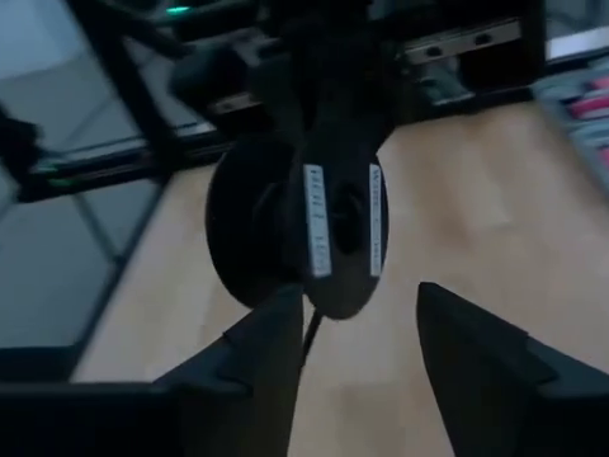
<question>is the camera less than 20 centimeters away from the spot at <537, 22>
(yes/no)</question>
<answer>yes</answer>
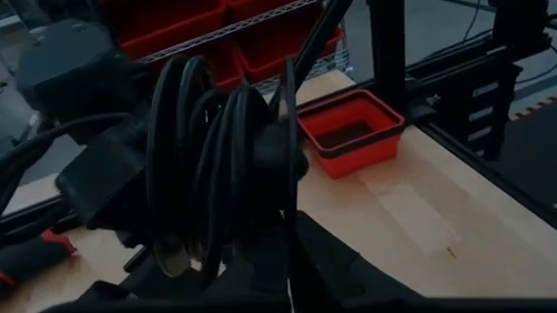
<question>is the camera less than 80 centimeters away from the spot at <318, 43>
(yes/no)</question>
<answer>yes</answer>
